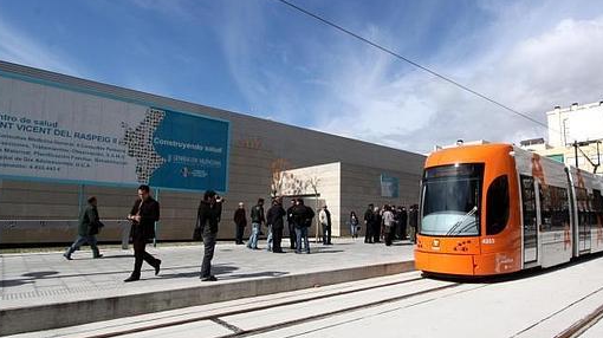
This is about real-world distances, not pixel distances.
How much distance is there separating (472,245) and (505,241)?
0.82 meters

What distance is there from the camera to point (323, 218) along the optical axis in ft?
63.2

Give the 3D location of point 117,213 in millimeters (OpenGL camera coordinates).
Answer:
(-8535, -2063, -20911)

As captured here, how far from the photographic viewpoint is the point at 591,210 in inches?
568

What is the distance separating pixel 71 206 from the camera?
19708 millimetres

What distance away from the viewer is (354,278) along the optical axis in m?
10.2

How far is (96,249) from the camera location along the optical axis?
12289mm

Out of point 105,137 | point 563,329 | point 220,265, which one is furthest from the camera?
point 105,137

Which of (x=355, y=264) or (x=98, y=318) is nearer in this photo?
(x=98, y=318)

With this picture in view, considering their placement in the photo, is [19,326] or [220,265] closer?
[19,326]

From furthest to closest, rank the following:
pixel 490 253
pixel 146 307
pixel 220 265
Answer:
pixel 220 265, pixel 490 253, pixel 146 307

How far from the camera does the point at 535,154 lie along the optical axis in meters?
11.2

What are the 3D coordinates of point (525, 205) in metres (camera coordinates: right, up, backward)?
(5.30, -0.85, -10.05)

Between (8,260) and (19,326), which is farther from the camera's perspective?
(8,260)

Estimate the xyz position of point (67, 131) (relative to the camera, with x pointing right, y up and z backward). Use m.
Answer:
(-7.47, 1.20, -14.47)

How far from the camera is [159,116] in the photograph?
54.3 feet

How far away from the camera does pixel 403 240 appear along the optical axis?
23232mm

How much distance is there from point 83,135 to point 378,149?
46.5 m

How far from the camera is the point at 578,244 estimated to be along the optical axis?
13105mm

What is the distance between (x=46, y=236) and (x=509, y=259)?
17.8 meters

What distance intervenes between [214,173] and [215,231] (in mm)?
9614

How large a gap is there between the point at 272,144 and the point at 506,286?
41.4m

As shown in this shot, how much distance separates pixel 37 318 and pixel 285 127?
150 ft
